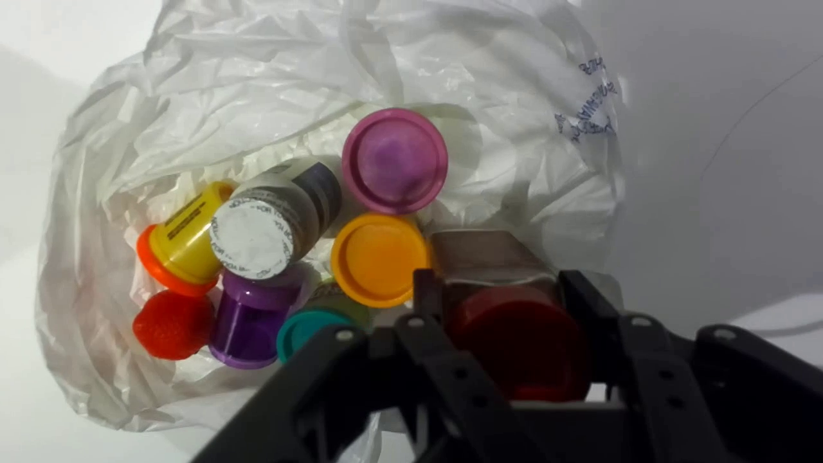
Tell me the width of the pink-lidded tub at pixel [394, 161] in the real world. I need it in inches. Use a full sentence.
The width across the pink-lidded tub at pixel [394, 161] works out to 2.0 in.
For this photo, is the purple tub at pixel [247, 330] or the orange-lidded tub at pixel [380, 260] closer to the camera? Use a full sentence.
Of the purple tub at pixel [247, 330] and the orange-lidded tub at pixel [380, 260], the one in front from the camera's view is the orange-lidded tub.
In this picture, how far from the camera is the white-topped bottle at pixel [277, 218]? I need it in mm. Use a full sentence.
The depth of the white-topped bottle at pixel [277, 218] is 205 mm.
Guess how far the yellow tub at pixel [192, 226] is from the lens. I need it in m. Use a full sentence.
Relative to the camera, the yellow tub at pixel [192, 226] sits at a depth of 0.259 m.
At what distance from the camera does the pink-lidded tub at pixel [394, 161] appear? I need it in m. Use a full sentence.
The distance between the lens and the pink-lidded tub at pixel [394, 161] is 0.226 m.
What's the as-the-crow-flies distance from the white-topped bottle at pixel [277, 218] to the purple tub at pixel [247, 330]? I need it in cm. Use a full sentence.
The white-topped bottle at pixel [277, 218] and the purple tub at pixel [247, 330] are 10.8 cm apart.
